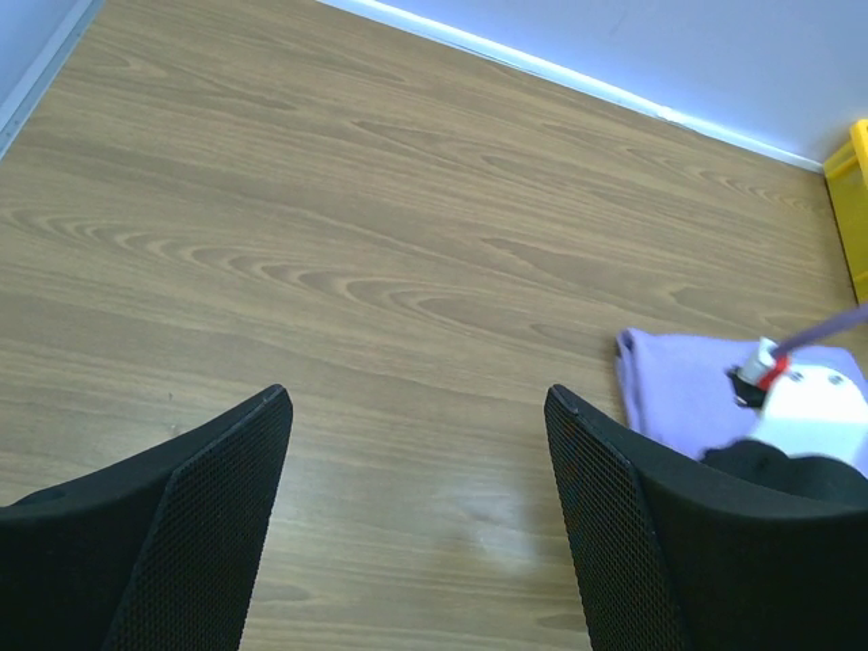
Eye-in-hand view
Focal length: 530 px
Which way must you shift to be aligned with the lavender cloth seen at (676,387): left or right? Right.
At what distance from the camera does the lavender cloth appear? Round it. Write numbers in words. Forty-five centimetres.
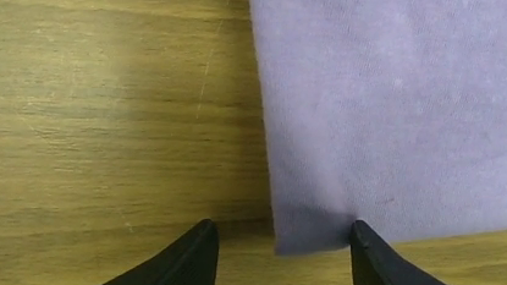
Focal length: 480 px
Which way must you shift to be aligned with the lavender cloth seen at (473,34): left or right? Right.
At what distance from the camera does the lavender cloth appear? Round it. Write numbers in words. Thirteen centimetres.
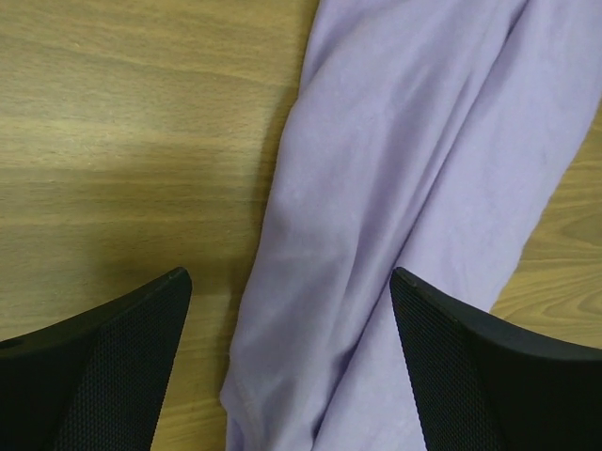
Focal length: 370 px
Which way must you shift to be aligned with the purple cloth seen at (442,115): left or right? Right.
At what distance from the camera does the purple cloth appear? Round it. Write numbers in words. Nineteen centimetres.
